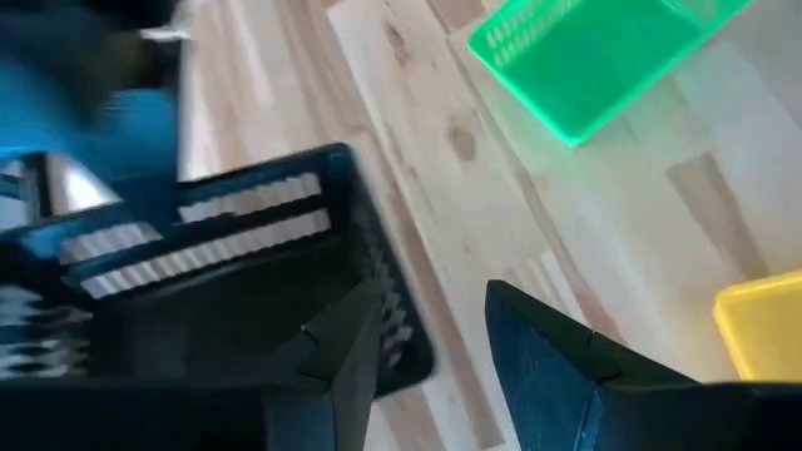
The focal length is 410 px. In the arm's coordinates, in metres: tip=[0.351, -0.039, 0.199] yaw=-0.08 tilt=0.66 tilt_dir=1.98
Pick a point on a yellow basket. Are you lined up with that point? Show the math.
Yellow basket: at (772, 346)
Spot straight below the gripper: (515, 313)
Gap right in the picture ≈ 0.153 m
Gap up in the picture ≈ -0.021 m
Picture right, in the arm's axes = (cos(yaw), sin(yaw)) = (cos(-0.08), sin(-0.08)) = (0.997, -0.080)
Picture up, in the arm's axes = (-sin(yaw), cos(yaw)) = (0.080, 0.997)
Move = gap right × picture right + gap up × picture up = 0.153 × (0.997, -0.080) + (-0.021) × (0.080, 0.997) = (0.151, -0.033) m
Target = tip + move = (0.351, -0.039) + (0.151, -0.033) = (0.502, -0.072) m
Length of the move = √(0.151² + (-0.033)²) = 0.155 m
Lined up (within 0.02 m)? 0.155 ≥ 0.02, so no
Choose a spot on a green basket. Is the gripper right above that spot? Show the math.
Green basket: at (578, 54)
Spot straight below the gripper: (515, 313)
Gap right in the picture ≈ 0.060 m
Gap up in the picture ≈ 0.198 m
Picture right, in the arm's axes = (cos(yaw), sin(yaw)) = (cos(-0.08), sin(-0.08)) = (0.997, -0.080)
Picture up, in the arm's axes = (-sin(yaw), cos(yaw)) = (0.080, 0.997)
Move = gap right × picture right + gap up × picture up = 0.060 × (0.997, -0.080) + 0.198 × (0.080, 0.997) = (0.076, 0.193) m
Target = tip + move = (0.351, -0.039) + (0.076, 0.193) = (0.427, 0.154) m
Length of the move = √(0.076² + 0.193²) = 0.207 m
Lined up (within 0.02 m)? 0.207 ≥ 0.02, so no
